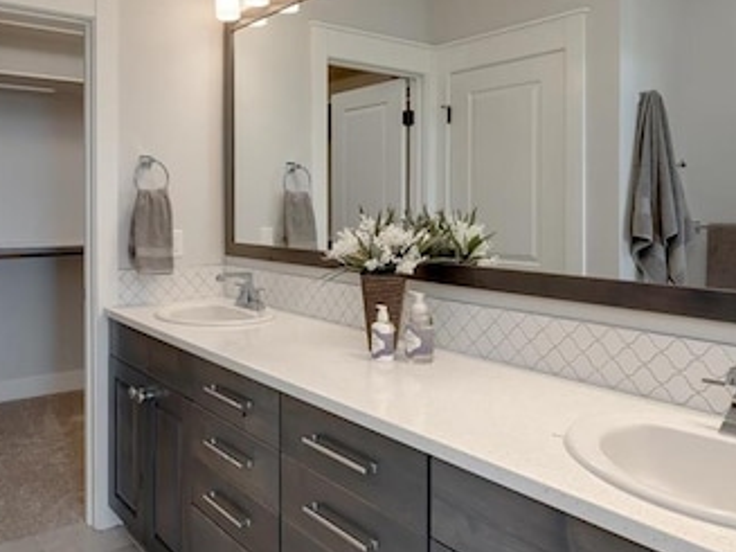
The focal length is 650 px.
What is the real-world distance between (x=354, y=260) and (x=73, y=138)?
3.13 metres

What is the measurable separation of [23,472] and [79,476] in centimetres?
29

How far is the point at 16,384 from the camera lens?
13.4ft

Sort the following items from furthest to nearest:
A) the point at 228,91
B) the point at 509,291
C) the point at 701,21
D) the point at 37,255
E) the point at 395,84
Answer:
the point at 37,255 > the point at 228,91 > the point at 395,84 > the point at 509,291 > the point at 701,21

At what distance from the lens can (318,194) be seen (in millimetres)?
2417

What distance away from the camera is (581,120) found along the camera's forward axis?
1633 mm

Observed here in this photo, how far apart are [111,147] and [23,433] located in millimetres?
1953

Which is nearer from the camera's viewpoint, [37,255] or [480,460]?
[480,460]

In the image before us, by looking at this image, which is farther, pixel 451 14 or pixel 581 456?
pixel 451 14

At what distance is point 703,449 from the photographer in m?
1.26

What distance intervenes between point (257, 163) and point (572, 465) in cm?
191

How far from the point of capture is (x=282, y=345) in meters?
1.94

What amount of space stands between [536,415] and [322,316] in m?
1.17

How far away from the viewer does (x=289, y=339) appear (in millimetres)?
2059

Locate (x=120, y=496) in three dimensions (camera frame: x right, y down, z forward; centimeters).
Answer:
(-98, 86, 250)

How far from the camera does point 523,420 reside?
1.32m

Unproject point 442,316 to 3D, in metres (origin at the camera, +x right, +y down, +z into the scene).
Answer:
(0.21, 0.11, 1.95)

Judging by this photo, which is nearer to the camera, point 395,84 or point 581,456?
point 581,456

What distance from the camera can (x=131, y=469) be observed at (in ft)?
7.84

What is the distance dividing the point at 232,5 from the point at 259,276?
1.14m

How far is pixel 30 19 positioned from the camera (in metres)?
2.34

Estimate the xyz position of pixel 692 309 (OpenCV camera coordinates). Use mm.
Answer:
(648, 62, 1415)

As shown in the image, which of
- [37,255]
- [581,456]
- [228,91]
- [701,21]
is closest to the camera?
[581,456]
